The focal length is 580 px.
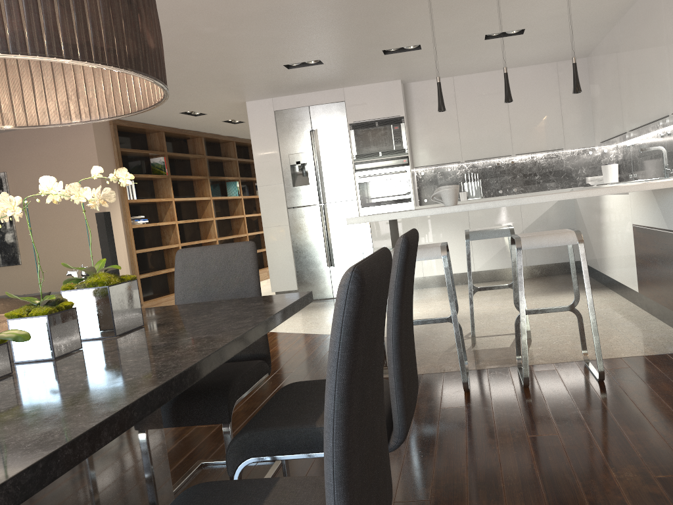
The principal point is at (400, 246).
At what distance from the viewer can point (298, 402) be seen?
1738 millimetres

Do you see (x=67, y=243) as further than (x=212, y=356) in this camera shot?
Yes

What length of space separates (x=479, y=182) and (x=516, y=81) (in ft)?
4.15

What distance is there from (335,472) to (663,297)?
3.62 metres

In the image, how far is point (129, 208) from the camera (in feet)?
23.5

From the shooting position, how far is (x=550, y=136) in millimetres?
6907

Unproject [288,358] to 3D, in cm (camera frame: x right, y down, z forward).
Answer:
(-84, 84, 435)

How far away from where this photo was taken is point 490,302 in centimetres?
563

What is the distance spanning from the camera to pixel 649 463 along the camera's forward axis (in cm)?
211

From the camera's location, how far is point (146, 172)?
26.1 feet

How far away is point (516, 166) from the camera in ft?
24.0

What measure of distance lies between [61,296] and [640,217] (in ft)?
12.5

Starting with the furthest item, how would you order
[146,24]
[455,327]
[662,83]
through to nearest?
[662,83] > [455,327] > [146,24]

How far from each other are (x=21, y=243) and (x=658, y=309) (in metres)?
7.31

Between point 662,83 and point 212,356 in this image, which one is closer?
point 212,356

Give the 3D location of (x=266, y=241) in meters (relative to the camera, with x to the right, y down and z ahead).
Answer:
(-1.65, -0.06, 7.13)

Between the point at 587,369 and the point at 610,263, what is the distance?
2284 mm

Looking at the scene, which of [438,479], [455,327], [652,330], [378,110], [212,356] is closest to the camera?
[212,356]

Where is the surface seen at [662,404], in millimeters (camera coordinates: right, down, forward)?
(1198, 721, 2638)

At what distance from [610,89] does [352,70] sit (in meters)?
2.68

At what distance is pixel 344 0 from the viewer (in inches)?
159

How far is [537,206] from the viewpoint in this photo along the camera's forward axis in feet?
22.1
